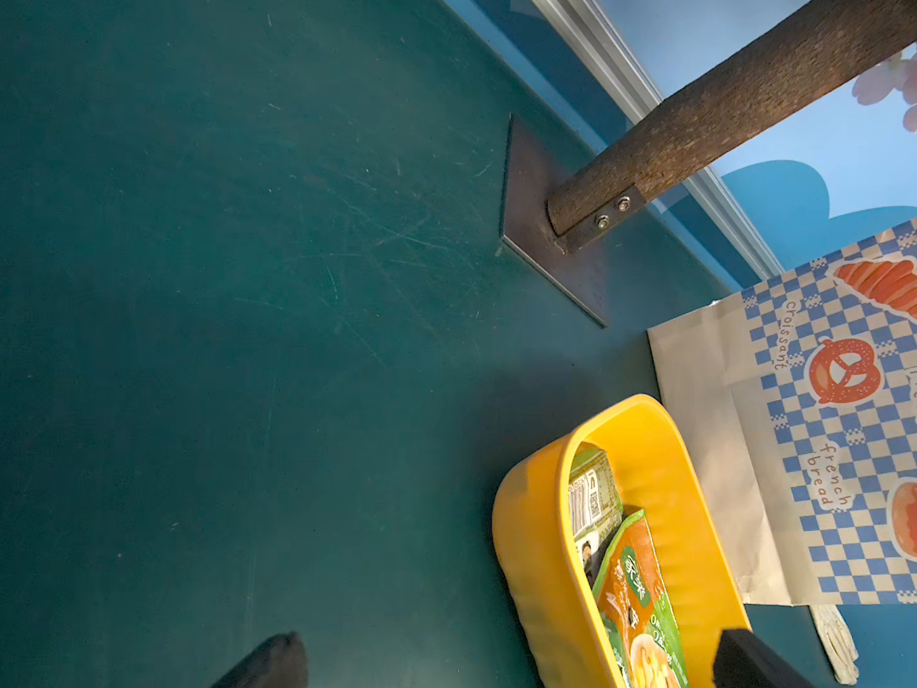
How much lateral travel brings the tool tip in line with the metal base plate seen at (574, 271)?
right: 5.2 centimeters
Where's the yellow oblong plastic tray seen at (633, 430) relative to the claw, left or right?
right
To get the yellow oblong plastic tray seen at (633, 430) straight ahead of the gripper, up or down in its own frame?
down
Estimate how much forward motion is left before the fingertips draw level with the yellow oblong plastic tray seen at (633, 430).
18.9 centimeters
